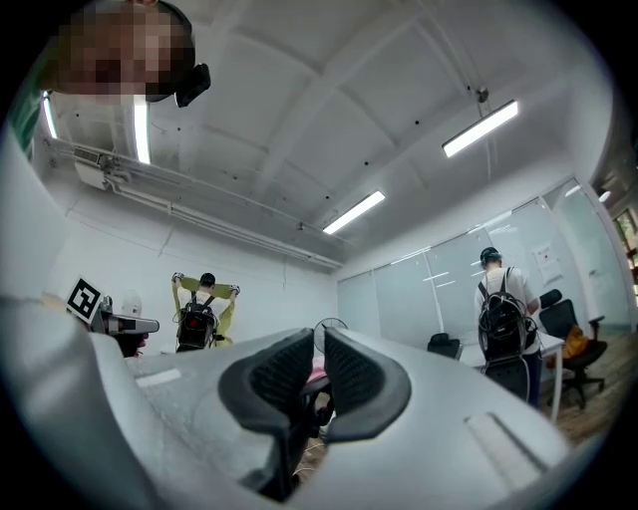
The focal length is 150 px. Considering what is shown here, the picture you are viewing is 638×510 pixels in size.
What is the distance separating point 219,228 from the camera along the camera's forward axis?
2435mm

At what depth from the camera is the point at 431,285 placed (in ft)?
7.075

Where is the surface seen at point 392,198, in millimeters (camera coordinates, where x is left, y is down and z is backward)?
(-1626, -1216, -3086)

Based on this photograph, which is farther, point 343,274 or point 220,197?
point 343,274

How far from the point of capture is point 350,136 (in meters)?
2.072

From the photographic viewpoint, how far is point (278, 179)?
2848 millimetres

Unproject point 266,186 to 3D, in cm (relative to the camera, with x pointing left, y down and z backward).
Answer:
(109.2, -136.6, -287.4)

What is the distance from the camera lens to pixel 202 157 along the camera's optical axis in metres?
2.166

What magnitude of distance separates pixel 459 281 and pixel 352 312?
223.3 cm

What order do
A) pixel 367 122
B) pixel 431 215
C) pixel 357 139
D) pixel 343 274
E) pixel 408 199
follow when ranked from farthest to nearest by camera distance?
pixel 343 274 → pixel 408 199 → pixel 431 215 → pixel 357 139 → pixel 367 122

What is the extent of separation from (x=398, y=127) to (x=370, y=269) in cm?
279.1

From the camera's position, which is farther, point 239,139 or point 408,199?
point 408,199

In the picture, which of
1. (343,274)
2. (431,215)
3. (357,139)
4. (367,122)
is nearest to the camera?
(367,122)

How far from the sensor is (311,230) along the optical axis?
383.4 centimetres

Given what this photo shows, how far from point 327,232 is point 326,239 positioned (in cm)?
143.7

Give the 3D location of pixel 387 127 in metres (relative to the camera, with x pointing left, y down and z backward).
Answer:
(-1.069, -1.979, -1.863)

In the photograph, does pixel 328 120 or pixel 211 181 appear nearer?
pixel 328 120

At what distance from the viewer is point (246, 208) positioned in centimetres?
324.2

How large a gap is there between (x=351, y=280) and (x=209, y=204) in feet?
12.091

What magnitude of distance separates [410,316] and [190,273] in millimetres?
3955

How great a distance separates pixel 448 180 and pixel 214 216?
4823mm

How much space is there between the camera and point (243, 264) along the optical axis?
294.3 centimetres

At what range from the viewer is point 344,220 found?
2.482 meters
